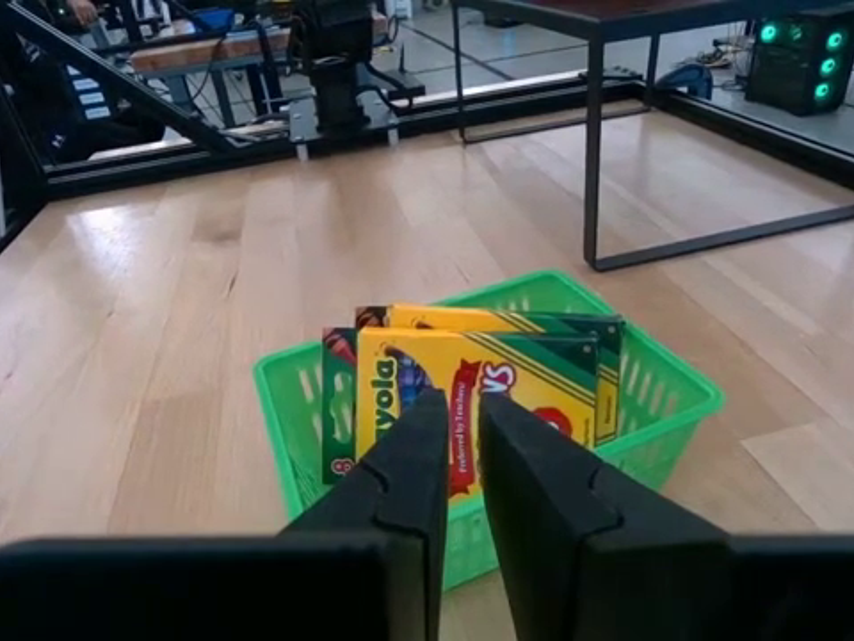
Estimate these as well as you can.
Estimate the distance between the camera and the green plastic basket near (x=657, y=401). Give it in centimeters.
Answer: Roughly 22.5 cm
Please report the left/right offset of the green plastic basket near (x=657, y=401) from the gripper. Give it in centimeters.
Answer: Right 8.4 cm
